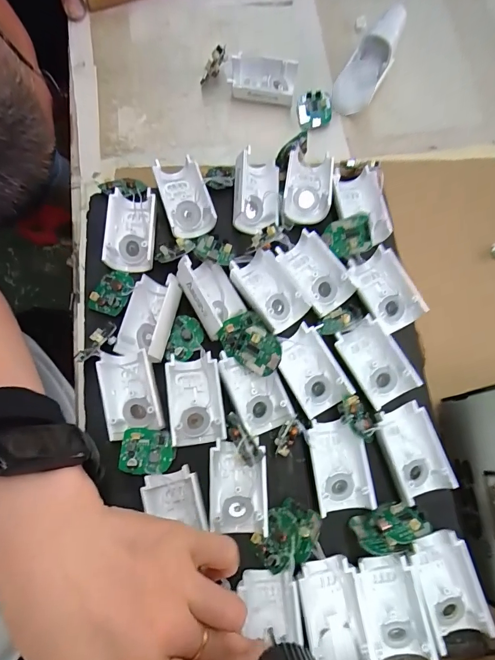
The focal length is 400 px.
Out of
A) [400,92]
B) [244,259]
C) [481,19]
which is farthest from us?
[481,19]

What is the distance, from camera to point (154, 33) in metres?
0.390

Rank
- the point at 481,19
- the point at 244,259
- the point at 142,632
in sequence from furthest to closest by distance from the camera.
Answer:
the point at 481,19 → the point at 244,259 → the point at 142,632

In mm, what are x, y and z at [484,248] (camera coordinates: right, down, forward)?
(195, -66, 330)

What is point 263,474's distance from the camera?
0.808 feet

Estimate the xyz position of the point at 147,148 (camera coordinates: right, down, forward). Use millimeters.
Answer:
(-85, -153, 347)

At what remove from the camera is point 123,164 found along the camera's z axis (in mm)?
346

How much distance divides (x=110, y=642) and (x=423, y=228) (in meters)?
0.328

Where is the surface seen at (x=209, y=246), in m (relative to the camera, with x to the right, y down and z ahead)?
(-0.028, -0.061, 0.298)

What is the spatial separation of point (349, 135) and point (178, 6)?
21.1 centimetres

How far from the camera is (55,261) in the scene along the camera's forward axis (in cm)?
107.6

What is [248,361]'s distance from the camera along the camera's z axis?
26.7 cm

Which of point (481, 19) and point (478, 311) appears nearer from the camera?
point (478, 311)

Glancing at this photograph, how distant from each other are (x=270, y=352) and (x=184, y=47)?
0.312m

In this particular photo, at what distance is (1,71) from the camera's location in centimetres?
27.6

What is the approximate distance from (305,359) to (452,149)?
9.53 inches

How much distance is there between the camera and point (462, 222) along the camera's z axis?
1.034 feet

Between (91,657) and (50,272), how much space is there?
3.511ft

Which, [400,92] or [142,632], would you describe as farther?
[400,92]

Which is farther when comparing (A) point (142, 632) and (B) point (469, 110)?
(B) point (469, 110)

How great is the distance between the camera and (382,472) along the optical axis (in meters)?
0.265

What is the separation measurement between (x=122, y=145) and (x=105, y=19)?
0.146m

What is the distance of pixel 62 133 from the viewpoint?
42.7cm
